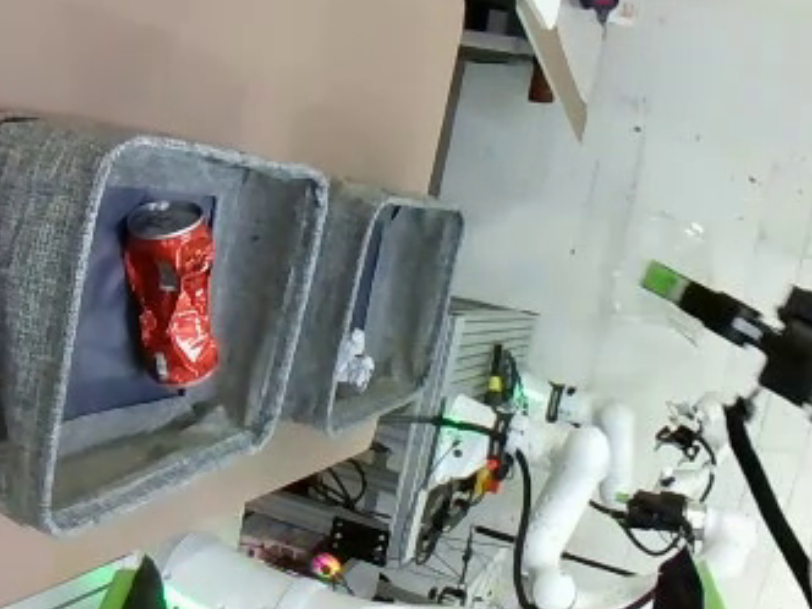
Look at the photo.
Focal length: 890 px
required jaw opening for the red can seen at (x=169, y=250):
5.2 centimetres.
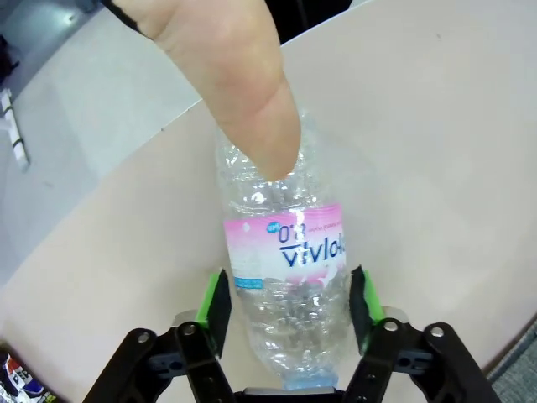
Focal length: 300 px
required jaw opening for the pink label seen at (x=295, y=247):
2.9 centimetres.
